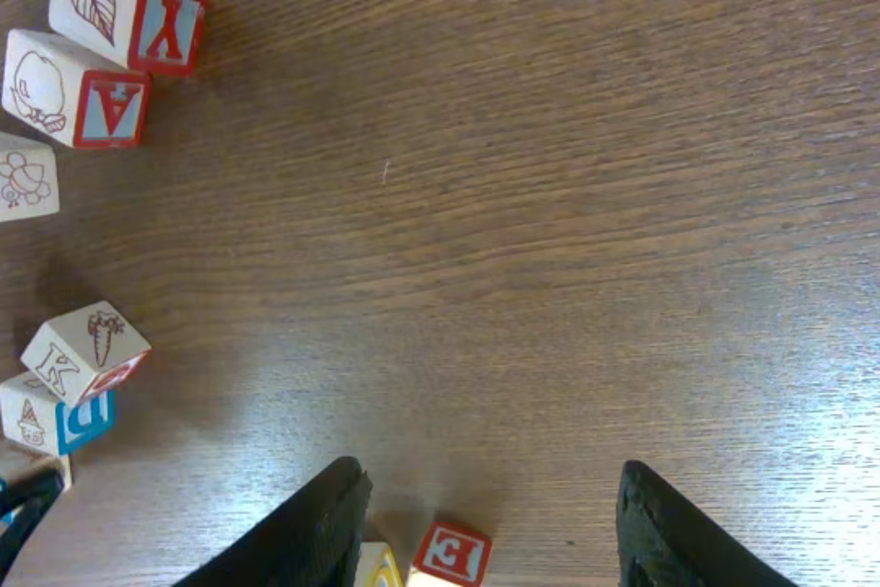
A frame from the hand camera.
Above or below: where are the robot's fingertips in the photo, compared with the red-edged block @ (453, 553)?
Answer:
Above.
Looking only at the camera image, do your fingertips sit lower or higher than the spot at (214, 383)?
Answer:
Lower.
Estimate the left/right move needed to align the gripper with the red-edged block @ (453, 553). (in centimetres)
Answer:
1.5 cm to the left.
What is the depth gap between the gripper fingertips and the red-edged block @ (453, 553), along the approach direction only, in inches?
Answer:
3.6 in.
